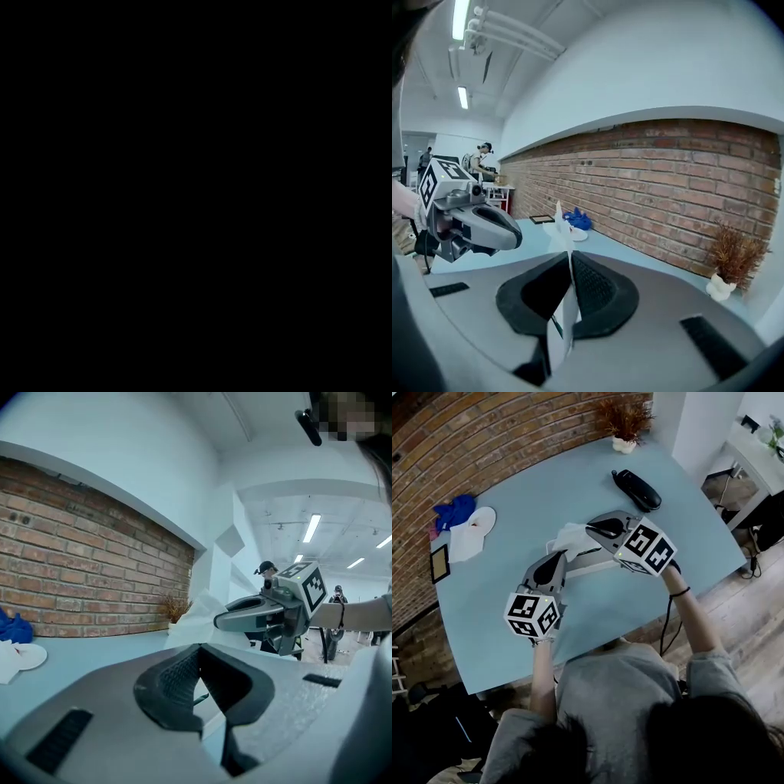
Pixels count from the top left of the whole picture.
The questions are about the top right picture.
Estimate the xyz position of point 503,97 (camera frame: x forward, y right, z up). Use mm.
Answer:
(2129, -2291, 2831)

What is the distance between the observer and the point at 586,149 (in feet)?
2.733

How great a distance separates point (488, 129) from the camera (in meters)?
2.884

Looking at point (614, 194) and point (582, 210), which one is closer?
point (614, 194)

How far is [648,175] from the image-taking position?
0.563 meters

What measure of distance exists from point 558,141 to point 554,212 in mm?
711

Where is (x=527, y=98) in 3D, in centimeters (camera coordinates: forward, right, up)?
(158.4, -107.5, 182.6)

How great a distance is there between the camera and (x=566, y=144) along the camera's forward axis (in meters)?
0.988

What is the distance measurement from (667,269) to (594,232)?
17.73 inches

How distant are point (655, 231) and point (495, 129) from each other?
5.129 metres

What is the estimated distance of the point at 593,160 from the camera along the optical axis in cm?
78.9

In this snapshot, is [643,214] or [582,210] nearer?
[643,214]

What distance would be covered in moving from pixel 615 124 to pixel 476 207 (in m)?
0.739

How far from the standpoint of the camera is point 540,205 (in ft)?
4.083

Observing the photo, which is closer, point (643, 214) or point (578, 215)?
point (643, 214)

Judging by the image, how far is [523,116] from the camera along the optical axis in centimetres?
155.4

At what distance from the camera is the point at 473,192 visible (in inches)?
5.40

